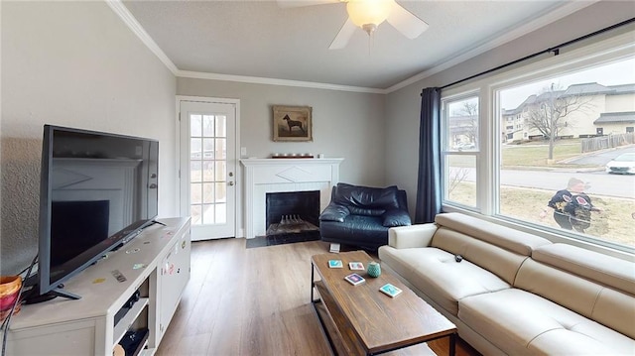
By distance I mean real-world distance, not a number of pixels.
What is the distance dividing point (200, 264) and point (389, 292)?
7.56 feet

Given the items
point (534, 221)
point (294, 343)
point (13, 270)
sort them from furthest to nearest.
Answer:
point (534, 221) > point (294, 343) > point (13, 270)

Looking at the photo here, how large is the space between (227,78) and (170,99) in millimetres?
860

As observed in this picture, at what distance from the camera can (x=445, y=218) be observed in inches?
103

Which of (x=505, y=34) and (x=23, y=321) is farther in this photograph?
(x=505, y=34)

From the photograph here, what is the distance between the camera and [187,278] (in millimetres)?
2221

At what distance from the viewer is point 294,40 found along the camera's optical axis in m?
2.62

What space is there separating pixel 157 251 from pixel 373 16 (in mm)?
1898

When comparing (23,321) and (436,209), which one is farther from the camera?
(436,209)

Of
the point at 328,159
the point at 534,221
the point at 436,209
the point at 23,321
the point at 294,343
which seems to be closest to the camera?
the point at 23,321

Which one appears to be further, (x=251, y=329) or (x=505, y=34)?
(x=505, y=34)

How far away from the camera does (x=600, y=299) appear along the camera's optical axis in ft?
4.68

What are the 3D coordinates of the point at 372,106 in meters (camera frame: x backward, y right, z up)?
(-4.59, 1.00, 1.30)

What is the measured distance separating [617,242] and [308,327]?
236 cm

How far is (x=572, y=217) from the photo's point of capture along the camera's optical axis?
2.11m

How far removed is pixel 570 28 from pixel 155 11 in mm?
3385

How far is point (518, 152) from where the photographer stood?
8.40 feet

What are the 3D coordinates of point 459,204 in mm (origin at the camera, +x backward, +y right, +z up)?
(-3211, 1806, -340)

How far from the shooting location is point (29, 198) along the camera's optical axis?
4.26ft

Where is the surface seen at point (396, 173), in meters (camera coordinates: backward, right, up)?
(-4.39, 1.37, 0.09)

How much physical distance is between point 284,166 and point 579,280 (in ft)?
11.1

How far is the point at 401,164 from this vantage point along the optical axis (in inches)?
167

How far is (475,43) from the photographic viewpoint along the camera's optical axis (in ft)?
8.84
